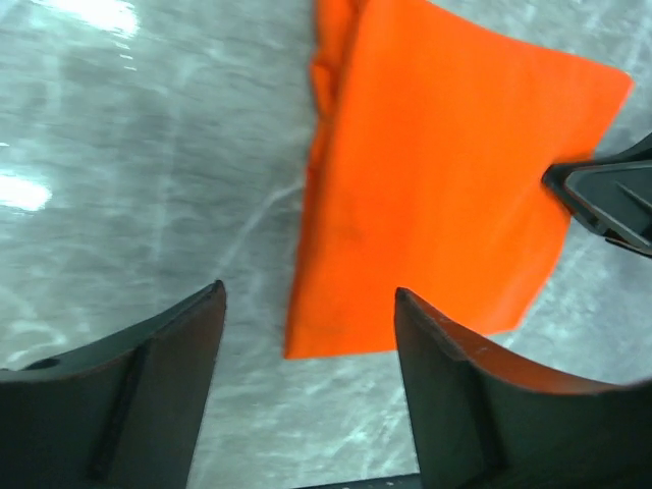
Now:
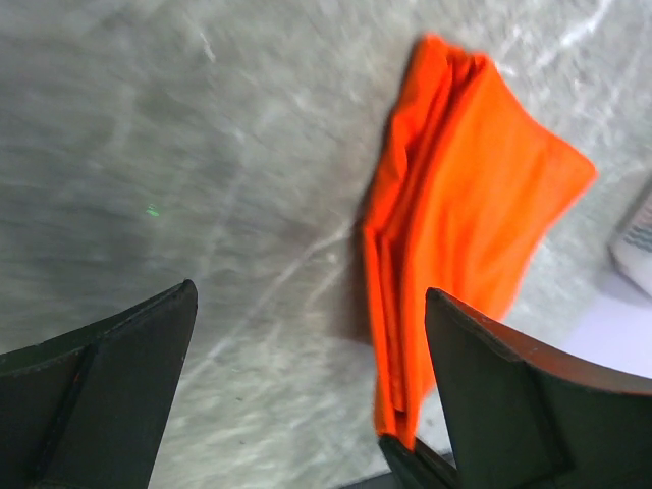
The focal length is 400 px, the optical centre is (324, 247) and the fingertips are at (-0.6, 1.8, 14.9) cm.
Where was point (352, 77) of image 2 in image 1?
[265, 24]
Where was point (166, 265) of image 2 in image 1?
[123, 212]
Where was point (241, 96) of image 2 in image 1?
[154, 55]
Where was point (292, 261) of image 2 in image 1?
[254, 210]
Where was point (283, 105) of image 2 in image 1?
[198, 59]
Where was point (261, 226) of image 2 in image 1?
[209, 175]
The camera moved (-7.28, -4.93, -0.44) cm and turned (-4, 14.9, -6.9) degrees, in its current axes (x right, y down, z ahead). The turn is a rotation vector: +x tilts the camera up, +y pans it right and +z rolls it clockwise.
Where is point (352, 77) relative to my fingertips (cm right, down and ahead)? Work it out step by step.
Same point in image 1: (265, 24)
Lens distortion: small
With the camera's turn undone = (265, 24) rotated by (4, -14.9, 6.9) degrees = (180, -44)
Disparity in x = 180 - 352 = -172 px
Pixels from centre = 180 - 324 = -144 px
Depth = (focal length * move right - pixels from centre * move ahead) / disparity = (400 * (-7.28) - (-144) * (-0.44)) / (-172) = (-2912 - 63.36) / (-172) = -2975.36 / (-172) = 17.3 cm
Right of the camera = (x - centre x) * depth / focal length = (352 - 324) * 17.3 / 400 = 1.2 cm
Down from the camera = (y - centre y) * depth / focal length = (77 - 247) * 17.3 / 400 = -7.4 cm
Offset = (right, down, depth) - fingertips = (1.2, -7.4, 17.3) - (-0.6, 1.8, 14.9) = (1.8, -9.2, 2.4) cm
Would the fingertips close on that exact spot? no
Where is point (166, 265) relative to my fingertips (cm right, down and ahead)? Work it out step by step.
Same point in image 1: (123, 212)
Lens distortion: small
With the camera's turn undone = (123, 212) rotated by (4, -14.9, 6.9) degrees = (-25, 138)
Disparity in x = -25 - 166 = -191 px
Pixels from centre = -25 - 324 = -349 px
Depth = (focal length * move right - pixels from centre * move ahead) / disparity = (400 * (-7.28) - (-349) * (-0.44)) / (-191) = (-2912 - 153.56) / (-191) = -3065.56 / (-191) = 16.1 cm
Right of the camera = (x - centre x) * depth / focal length = (166 - 324) * 16.1 / 400 = -6.4 cm
Down from the camera = (y - centre y) * depth / focal length = (265 - 247) * 16.1 / 400 = 0.7 cm
Offset = (right, down, depth) - fingertips = (-6.4, 0.7, 16.1) - (-0.6, 1.8, 14.9) = (-5.8, -1.1, 1.2) cm
Would the fingertips close on that exact spot? no
